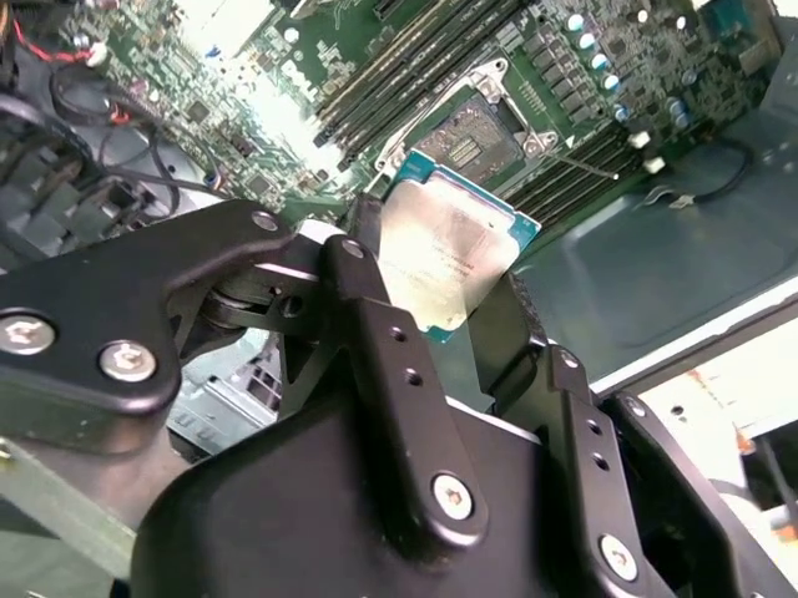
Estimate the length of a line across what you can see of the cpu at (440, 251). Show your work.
True size ≈ 4.3 cm
Endpoints: (379, 214), (494, 285)
Apparent size = √((494 - 379)² + (285 - 214)²) = 135 px
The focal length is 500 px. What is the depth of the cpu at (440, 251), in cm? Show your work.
Depth = focal length · true size / apparent size = 500 · 4.3 / 135 = 15.9 cm
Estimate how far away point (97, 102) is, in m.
0.310
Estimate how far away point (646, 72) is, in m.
0.291
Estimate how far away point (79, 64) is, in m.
0.302
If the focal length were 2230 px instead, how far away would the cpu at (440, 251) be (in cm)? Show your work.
Depth = focal length · true size / apparent size = 2230 · 4.3 / 135 = 71.0 cm
